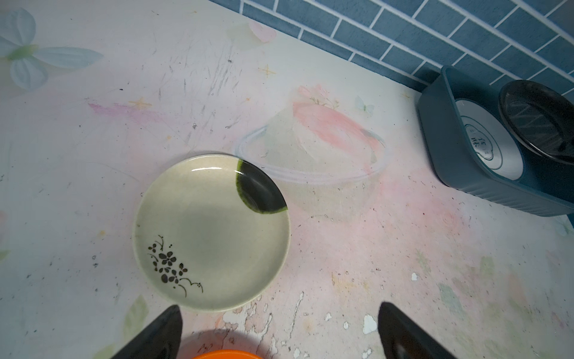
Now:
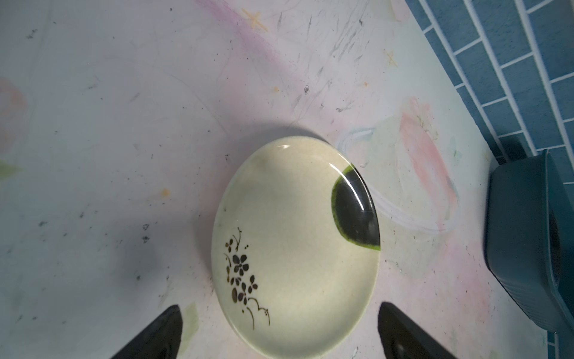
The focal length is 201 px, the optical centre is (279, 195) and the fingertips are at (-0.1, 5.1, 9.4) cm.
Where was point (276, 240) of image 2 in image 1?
[195, 234]
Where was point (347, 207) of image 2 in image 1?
[253, 190]
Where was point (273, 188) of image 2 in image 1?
[180, 200]
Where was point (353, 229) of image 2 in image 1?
[264, 203]
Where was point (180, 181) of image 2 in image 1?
[110, 221]
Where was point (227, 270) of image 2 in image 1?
[154, 264]
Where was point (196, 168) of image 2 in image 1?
[119, 209]
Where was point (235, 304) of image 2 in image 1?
[166, 284]
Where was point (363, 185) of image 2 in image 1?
[258, 170]
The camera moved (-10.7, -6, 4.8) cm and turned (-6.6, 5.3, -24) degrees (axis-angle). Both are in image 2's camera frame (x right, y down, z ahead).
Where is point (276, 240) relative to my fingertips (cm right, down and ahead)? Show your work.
Match in image 1: (195, 234)
Lens distortion: small
With the camera's turn undone = (195, 234) rotated by (6.6, -5.3, 24) degrees = (169, 170)
Shift in x = 169 - 276 = -107 px
Pixels from centre = 169 - 279 = -110 px
Depth = (focal length * move right - pixels from centre * move ahead) / shift = (201 * (-10.7) - (-110) * 4.8) / (-107) = (-2150.7 - (-528)) / (-107) = -1622.7 / (-107) = 15.2 cm
Right of the camera ≈ -0.2 cm
Down from the camera ≈ 3.1 cm
From the fingertips = (right, down, depth) - fingertips = (-0.2, 3.1, 15.2) - (-0.1, 5.1, 9.4) = (-0.1, -2.0, 5.8) cm
Between the fingers? no
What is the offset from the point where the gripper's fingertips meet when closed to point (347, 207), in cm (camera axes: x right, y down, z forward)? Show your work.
Match in image 1: (253, 190)
Lens distortion: small
With the camera's turn undone = (253, 190) rotated by (6.6, -5.3, 24) degrees = (243, 153)
Shift in x = 243 - 347 = -104 px
Pixels from centre = 243 - 279 = -36 px
Depth = (focal length * move right - pixels from centre * move ahead) / shift = (201 * (-10.7) - (-36) * 4.8) / (-104) = (-2150.7 - (-172.8)) / (-104) = -1977.9 / (-104) = 19.0 cm
Right of the camera = (x - centre x) * depth / focal length = (347 - 279) * 19.0 / 201 = 6.4 cm
Down from the camera = (y - centre y) * depth / focal length = (207 - 195) * 19.0 / 201 = 1.1 cm
From the fingertips = (right, down, depth) - fingertips = (6.4, 1.1, 19.0) - (-0.1, 5.1, 9.4) = (6.5, -4.0, 9.6) cm
Between the fingers? no
